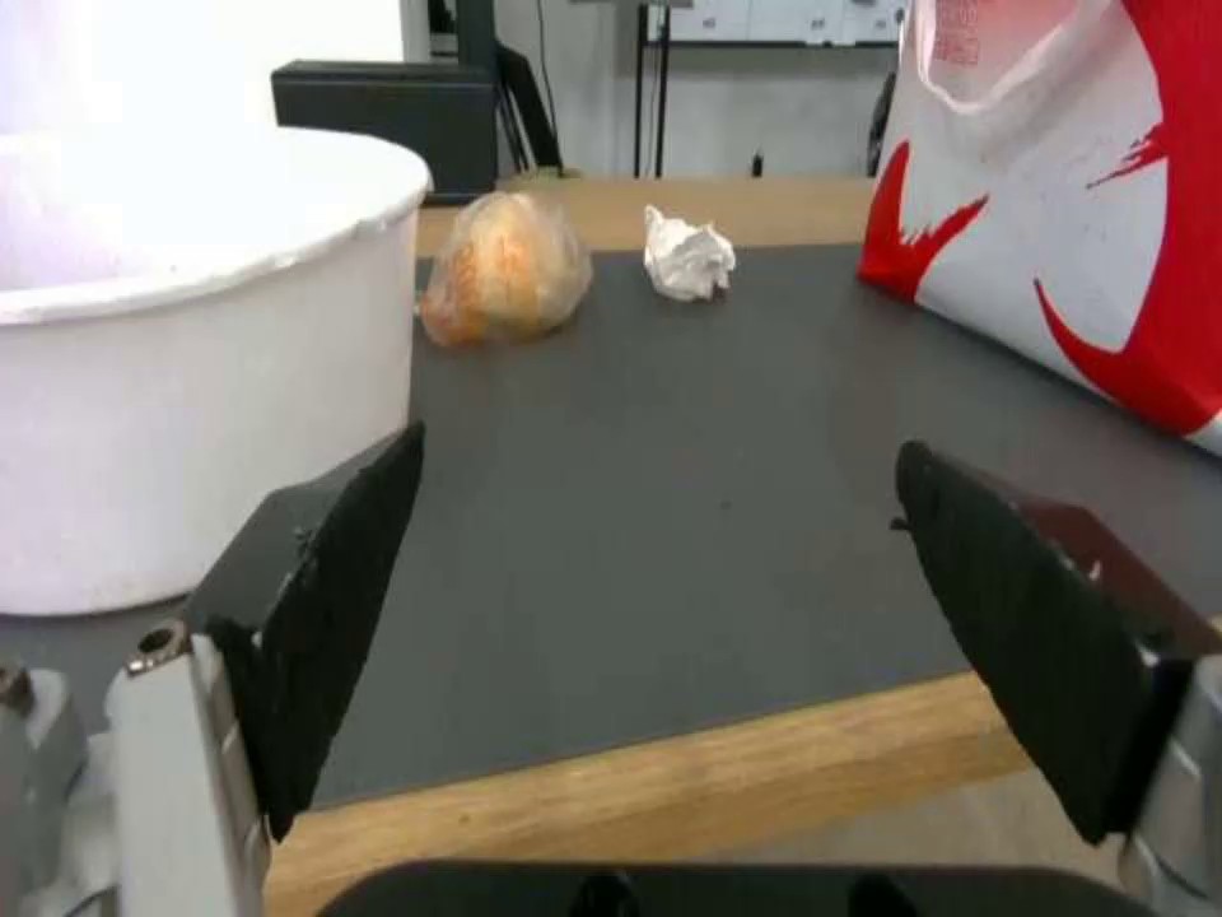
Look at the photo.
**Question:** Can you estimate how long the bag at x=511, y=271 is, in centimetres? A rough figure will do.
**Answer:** 10

